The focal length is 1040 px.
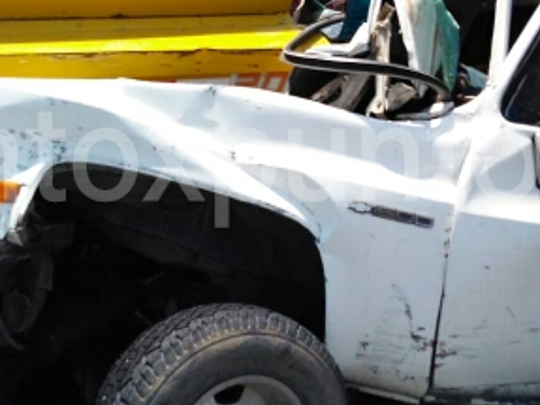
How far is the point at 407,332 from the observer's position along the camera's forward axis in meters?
3.31

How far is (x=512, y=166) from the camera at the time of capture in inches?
130

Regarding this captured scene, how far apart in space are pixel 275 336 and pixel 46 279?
0.81 metres

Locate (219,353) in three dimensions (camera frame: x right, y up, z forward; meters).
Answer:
(-0.15, -0.43, 3.02)

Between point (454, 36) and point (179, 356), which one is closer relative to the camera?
point (179, 356)

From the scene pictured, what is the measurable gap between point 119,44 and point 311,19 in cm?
181

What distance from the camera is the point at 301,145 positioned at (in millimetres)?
3182

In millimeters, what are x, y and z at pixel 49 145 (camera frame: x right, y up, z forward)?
(-632, 163, 2989)

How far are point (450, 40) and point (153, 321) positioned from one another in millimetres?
1416

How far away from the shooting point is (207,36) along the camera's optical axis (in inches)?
158

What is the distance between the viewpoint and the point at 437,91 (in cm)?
343

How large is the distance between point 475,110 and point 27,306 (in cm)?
160

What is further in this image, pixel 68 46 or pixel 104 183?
pixel 68 46

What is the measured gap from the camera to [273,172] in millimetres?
3121

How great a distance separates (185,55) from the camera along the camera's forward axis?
3777mm

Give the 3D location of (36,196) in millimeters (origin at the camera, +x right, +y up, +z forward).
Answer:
(-698, 18, 3124)

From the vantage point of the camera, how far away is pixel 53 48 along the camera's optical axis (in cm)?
365

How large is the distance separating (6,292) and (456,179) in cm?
150

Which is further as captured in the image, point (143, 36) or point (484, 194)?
point (143, 36)

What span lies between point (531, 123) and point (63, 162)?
1.58m

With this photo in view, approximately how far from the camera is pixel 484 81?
3.91 metres
